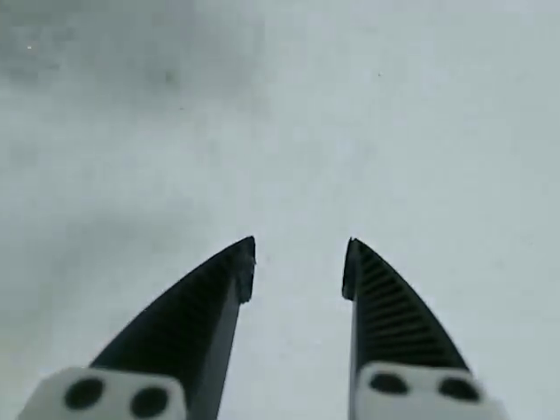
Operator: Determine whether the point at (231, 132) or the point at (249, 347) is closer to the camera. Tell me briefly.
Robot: Closer: the point at (231, 132)
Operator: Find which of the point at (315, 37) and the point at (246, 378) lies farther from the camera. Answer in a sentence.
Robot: The point at (246, 378) sits farther back.
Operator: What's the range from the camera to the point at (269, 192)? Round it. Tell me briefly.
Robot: About 21 centimetres from the camera.
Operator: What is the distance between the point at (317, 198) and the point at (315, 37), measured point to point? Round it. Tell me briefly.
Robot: Somewhere around 8 centimetres.
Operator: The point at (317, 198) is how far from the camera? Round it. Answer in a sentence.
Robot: The point at (317, 198) sits about 22 centimetres away.
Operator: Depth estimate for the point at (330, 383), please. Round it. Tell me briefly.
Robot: Depth: 26 centimetres.
